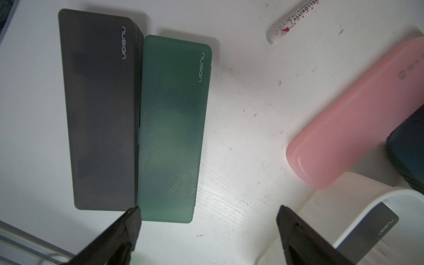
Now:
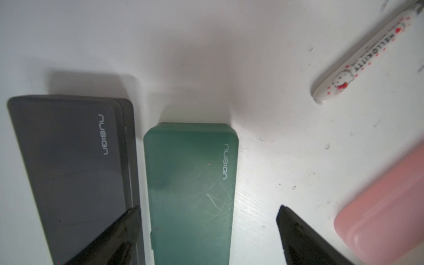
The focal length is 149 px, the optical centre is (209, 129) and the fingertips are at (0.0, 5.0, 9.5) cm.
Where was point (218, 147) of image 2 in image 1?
[196, 55]
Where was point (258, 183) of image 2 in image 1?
[228, 107]
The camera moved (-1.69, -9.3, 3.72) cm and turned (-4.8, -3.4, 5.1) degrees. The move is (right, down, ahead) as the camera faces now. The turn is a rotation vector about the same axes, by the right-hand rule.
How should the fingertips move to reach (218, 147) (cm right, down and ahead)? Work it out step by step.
Same point in image 1: (196, 55)
Lens distortion: small
With the camera's turn undone = (196, 55) rotated by (4.8, 3.4, -5.1) degrees = (197, 40)
Parallax in y = 40 − 147 = -107 px
Pixels from centre = 40 − 129 = -89 px
Depth = (focal length × move down − pixels from centre × move ahead) / parallax = (149 × (-9.3) − (-89) × 3.72) / (-107) = (-1385.7 − (-331.08)) / (-107) = -1054.62 / (-107) = 9.9 cm
Right of the camera = (x − centre x) × depth / focal length = (218 − 209) × 9.9 / 149 = 0.6 cm
Down from the camera = (y − centre y) × depth / focal length = (147 − 129) × 9.9 / 149 = 1.2 cm
From the fingertips = (right, down, depth) − fingertips = (0.6, 1.2, 9.9) − (0.0, 5.0, 9.5) = (0.6, -3.8, 0.4) cm
Between the fingers? no
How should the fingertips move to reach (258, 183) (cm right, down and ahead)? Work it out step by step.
Same point in image 1: (228, 107)
Lens distortion: small
With the camera's turn undone = (228, 107) rotated by (4.8, 3.4, -5.1) degrees = (235, 92)
Parallax in y = 92 − 183 = -91 px
Pixels from centre = 92 − 129 = -37 px
Depth = (focal length × move down − pixels from centre × move ahead) / parallax = (149 × (-9.3) − (-37) × 3.72) / (-91) = (-1385.7 − (-137.64)) / (-91) = -1248.06 / (-91) = 13.7 cm
Right of the camera ≈ 4.5 cm
Down from the camera ≈ 4.6 cm
From the fingertips = (right, down, depth) − fingertips = (4.5, 4.6, 13.7) − (0.0, 5.0, 9.5) = (4.5, -0.4, 4.2) cm
Between the fingers? no
